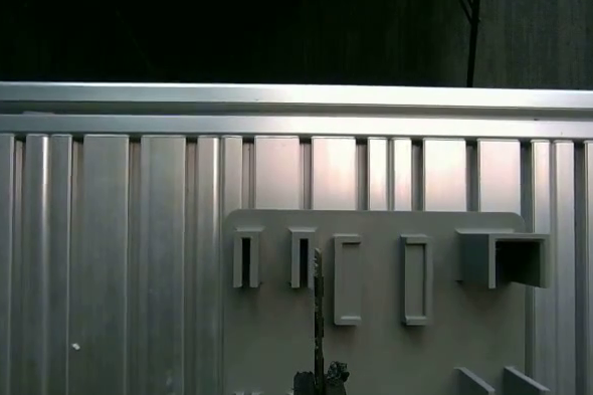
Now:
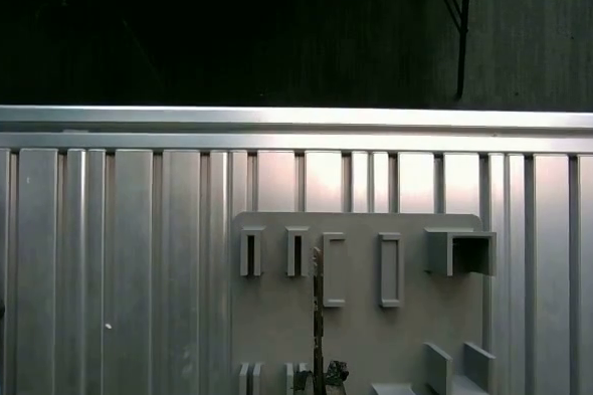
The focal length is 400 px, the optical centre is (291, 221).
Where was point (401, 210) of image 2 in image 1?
[427, 208]
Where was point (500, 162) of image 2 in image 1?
[544, 150]
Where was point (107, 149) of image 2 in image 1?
[73, 134]
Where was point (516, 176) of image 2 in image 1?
[564, 167]
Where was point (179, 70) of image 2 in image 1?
[175, 63]
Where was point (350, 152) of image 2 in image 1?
[366, 138]
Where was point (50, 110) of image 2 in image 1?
[6, 86]
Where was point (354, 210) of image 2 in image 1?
[370, 208]
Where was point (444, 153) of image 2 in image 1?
[479, 139]
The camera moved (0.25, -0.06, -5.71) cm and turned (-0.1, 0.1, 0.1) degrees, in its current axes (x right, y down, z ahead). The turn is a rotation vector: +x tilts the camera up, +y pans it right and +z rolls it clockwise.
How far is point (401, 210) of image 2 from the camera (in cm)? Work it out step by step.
Match in image 1: (427, 208)
Lens distortion: small
Corrected for the turn = (427, 208) rotated by (0.1, -0.1, -0.1) degrees = (426, 207)
Parallax in x = 426 − 401 = 25 px
Pixels from centre = 426 − 291 = 135 px
Depth = (focal length × move right − pixels from centre × move ahead) ÷ parallax = (400 × 0.25 − 135 × (-5.71)) ÷ 25 = (100 − (-770.85)) ÷ 25 = 870.85 ÷ 25 = 34.8 cm
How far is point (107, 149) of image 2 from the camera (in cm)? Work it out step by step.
Match in image 1: (73, 134)
Lens distortion: small
Corrected for the turn = (73, 134) rotated by (0.1, -0.1, -0.1) degrees = (72, 134)
Parallax in x = 72 − 107 = -35 px
Pixels from centre = 72 − 291 = -219 px
Depth = (focal length × move right − pixels from centre × move ahead) ÷ parallax = (400 × 0.25 − (-219) × (-5.71)) ÷ (-35) = (100 − 1250.49) ÷ (-35) = -1150.49 ÷ (-35) = 32.9 cm
